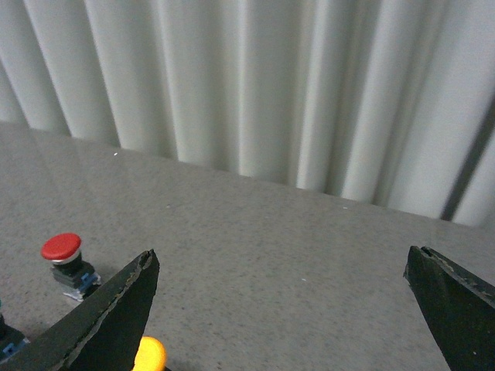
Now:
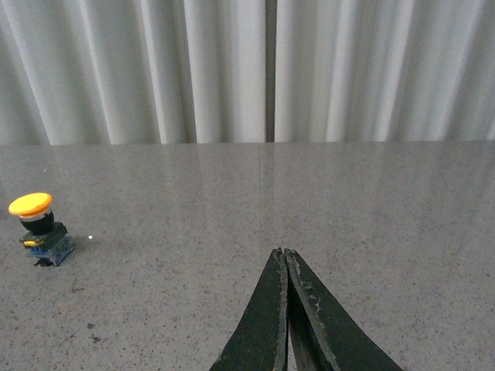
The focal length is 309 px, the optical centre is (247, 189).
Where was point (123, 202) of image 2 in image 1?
[246, 302]
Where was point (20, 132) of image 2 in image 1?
[155, 142]
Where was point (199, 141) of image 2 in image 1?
[344, 197]
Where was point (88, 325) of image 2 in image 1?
out of view
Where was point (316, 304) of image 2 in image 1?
on the gripper
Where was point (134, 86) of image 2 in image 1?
[281, 117]
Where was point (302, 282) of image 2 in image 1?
on the gripper
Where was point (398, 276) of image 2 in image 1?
out of view
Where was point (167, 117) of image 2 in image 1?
[312, 163]
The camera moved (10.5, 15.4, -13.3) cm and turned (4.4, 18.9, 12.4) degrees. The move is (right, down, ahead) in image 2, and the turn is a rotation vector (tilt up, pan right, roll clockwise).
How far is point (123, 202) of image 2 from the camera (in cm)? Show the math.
In image 1: (246, 302)
Lens distortion: small
Corrected for the turn = (246, 302) rotated by (-4.4, -18.9, -12.4) degrees = (169, 344)
Shift in y = 344 − 202 = 142 px
Pixels from centre = 344 − 189 = 155 px
Depth = (focal length × move down − pixels from centre × move ahead) / shift = (309 × 15.4 − 155 × (-13.3)) / 142 = (4758.6 − (-2061.5)) / 142 = 6820.1 / 142 = 48.0 cm
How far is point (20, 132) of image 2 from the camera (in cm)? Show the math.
In image 1: (155, 142)
Lens distortion: small
Corrected for the turn = (155, 142) rotated by (-4.4, -18.9, -12.4) degrees = (21, 197)
Shift in y = 197 − 132 = 65 px
Pixels from centre = 197 − 189 = 8 px
Depth = (focal length × move down − pixels from centre × move ahead) / shift = (309 × 15.4 − 8 × (-13.3)) / 65 = (4758.6 − (-106.4)) / 65 = 4865 / 65 = 74.8 cm
